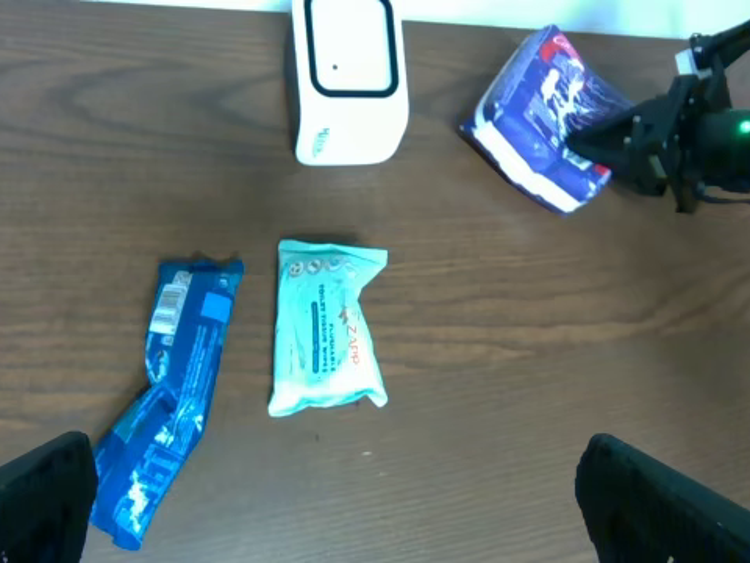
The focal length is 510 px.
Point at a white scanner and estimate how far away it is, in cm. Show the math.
Position in the image: (352, 99)
Edges: (297, 82), (405, 82)
Apparent size = 405 - 297 = 108 px
True size: about 8.5 cm
Depth = focal length * true size / apparent size = 510 * 8.5 / 108 = 40.1 cm
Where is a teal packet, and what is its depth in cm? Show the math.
Position in the image: (327, 374)
Edges: (328, 244), (328, 407)
Apparent size = 407 - 244 = 163 px
True size: about 12.0 cm
Depth = focal length * true size / apparent size = 510 * 12.0 / 163 = 37.5 cm
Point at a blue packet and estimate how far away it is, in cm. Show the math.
Position in the image: (546, 99)
Edges: (505, 174), (599, 77)
Apparent size = sqrt((599 - 505)^2 + (174 - 77)^2) = 135 px
True size: about 12.8 cm
Depth = focal length * true size / apparent size = 510 * 12.8 / 135 = 48.4 cm
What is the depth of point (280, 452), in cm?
35.5
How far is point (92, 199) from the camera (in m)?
0.380
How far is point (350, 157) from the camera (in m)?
0.430
